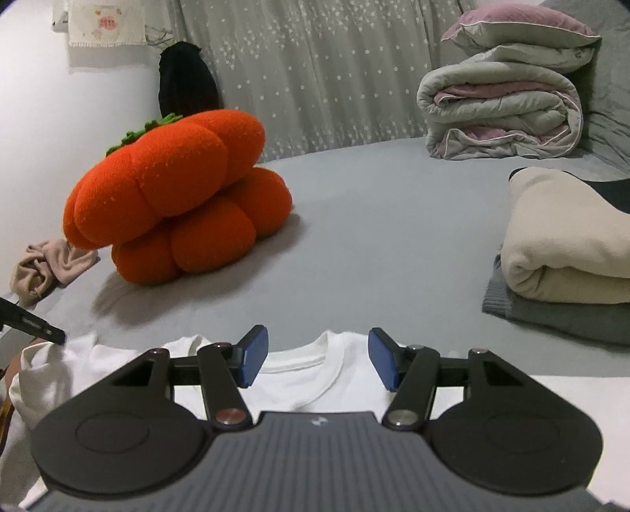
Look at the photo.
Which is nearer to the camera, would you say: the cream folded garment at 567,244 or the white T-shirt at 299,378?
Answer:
cream folded garment
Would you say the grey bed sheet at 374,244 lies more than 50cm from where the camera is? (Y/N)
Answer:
N
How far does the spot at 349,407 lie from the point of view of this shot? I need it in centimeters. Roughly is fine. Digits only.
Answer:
16
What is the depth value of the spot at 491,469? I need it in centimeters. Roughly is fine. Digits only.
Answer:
4
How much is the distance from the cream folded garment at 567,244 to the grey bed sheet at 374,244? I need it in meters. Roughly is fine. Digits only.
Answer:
0.23
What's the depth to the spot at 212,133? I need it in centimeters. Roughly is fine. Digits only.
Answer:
29
